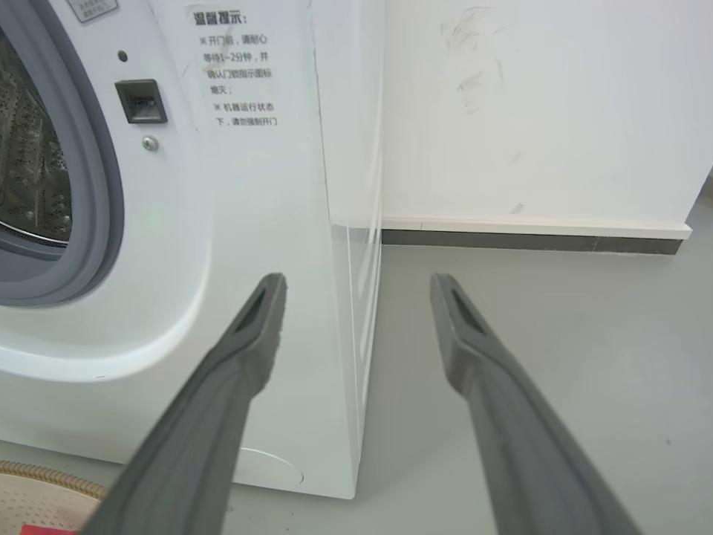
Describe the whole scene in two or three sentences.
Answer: A white front-loading appliance with a round opening and printed Chinese text stands on a grey floor, next to a scuffed white wall. Two grey gripper fingers reach in from the bottom of the view. Part of a woven-rimmed basket with something red in it shows in the lower left corner.
Depth of pixel <330, 336> from the viewer? Answer in inches.
Answer: 10.2 inches
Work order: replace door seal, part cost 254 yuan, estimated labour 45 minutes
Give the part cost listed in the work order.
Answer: The part cost is 254 yuan.
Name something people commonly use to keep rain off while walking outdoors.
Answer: An umbrella
Say which is more distant from the camera: the white wall at <547, 111> or pixel <70, 62>.
Answer: The white wall at <547, 111>
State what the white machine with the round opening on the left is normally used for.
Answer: Washing clothes
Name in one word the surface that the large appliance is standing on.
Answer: Floor
